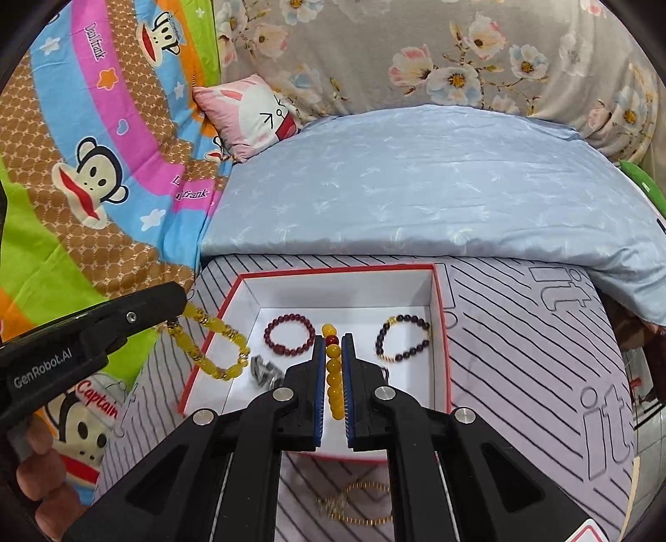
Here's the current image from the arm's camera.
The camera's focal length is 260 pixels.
- I need to know which is nearer the camera, the point at (130, 152) or the point at (525, 250).
- The point at (525, 250)
- Distance of the point at (529, 248) from the lens (cm)? No need to be exact. Don't use digits.
- Twenty-eight centimetres
- Which is farther from the spot the photo was taken from, the point at (205, 185) or the point at (350, 452)?
- The point at (205, 185)
- What's the distance from my viewpoint to the point at (225, 94) (cm)? No need to be exact. Don't use digits.
- Sixty-six centimetres
